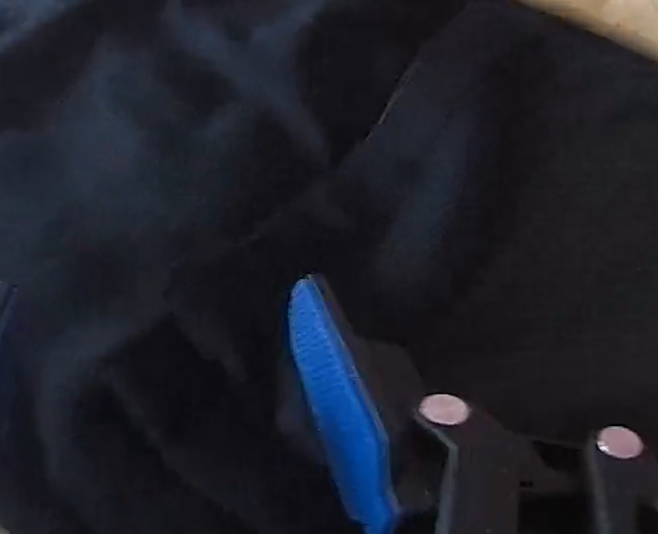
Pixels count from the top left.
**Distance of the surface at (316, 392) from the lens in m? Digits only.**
0.108

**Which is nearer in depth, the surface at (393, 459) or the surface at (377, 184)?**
surface at (393, 459)

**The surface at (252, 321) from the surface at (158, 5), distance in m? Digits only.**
0.186

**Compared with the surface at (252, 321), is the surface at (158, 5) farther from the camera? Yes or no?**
Yes

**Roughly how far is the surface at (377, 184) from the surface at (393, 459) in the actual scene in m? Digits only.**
0.137

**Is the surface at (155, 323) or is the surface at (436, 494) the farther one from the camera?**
surface at (155, 323)

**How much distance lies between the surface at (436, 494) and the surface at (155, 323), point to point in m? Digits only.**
0.127

